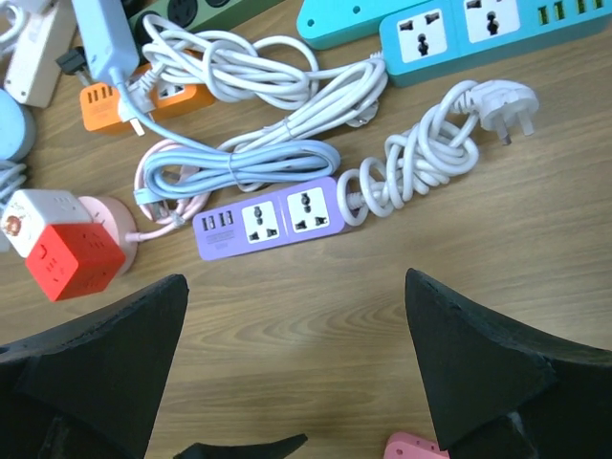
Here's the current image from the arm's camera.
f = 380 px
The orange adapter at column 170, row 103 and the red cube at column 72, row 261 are 0.184 m apart.
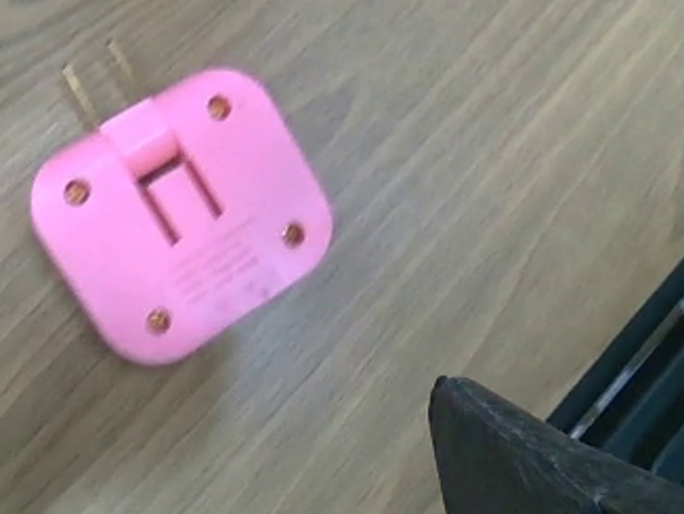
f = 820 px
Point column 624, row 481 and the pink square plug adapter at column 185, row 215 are 0.124 m apart.
